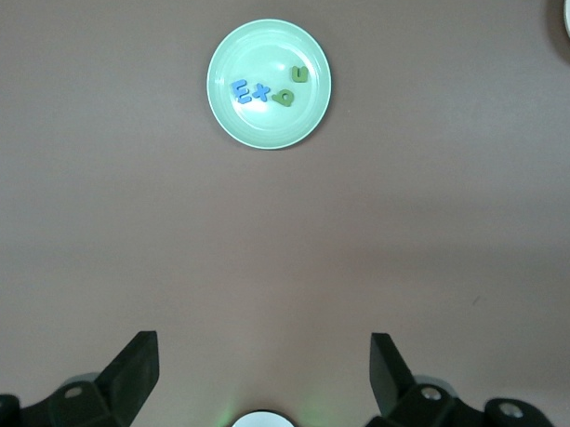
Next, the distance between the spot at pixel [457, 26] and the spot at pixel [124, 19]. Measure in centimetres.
About 54.1 cm.

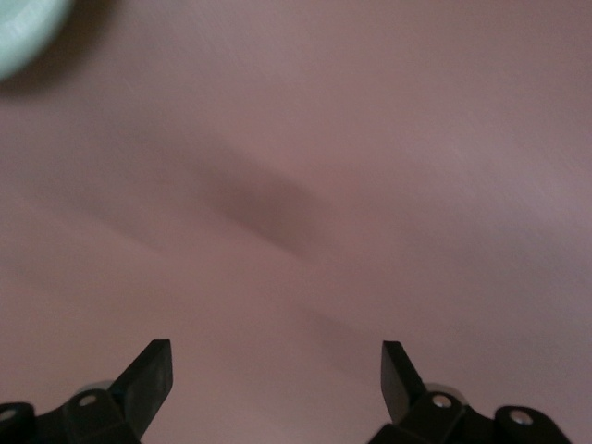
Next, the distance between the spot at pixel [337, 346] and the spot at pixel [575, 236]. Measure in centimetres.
About 16.9 cm.

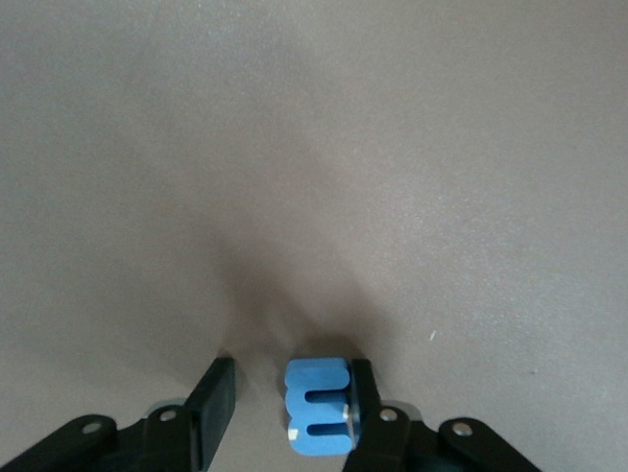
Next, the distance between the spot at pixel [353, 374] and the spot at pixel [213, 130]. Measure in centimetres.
About 9.9 cm.

